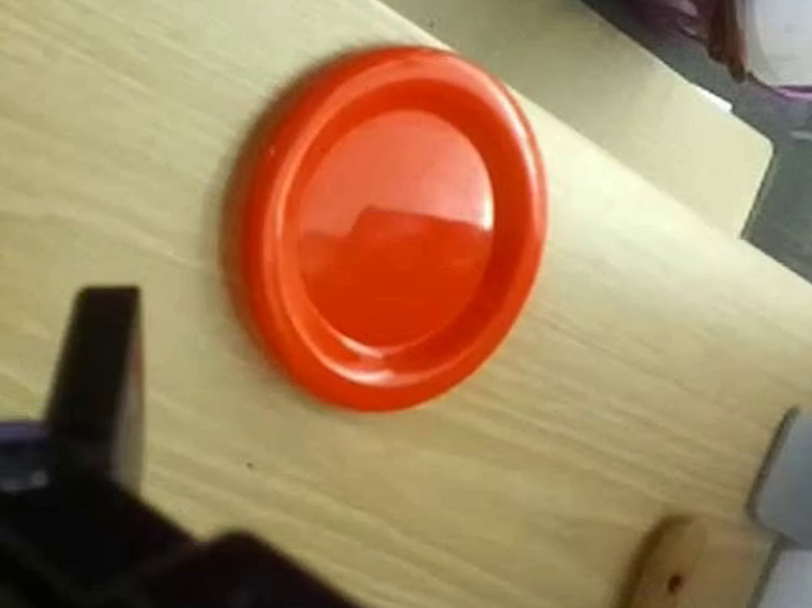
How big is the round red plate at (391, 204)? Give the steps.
True size ≈ 13.5 cm
Edges: (390, 48), (390, 408)
Size in the image = 408 - 48 = 360 px
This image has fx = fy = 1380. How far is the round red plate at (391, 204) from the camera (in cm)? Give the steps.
Depth = focal length * true size / size in the image = 1380 * 13.5 / 360 = 51.8 cm
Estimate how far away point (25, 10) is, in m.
0.43
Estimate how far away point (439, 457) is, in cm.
54.8
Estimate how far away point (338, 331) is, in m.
0.51
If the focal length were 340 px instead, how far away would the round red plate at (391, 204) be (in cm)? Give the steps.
Depth = focal length * true size / size in the image = 340 * 13.5 / 360 = 12.8 cm
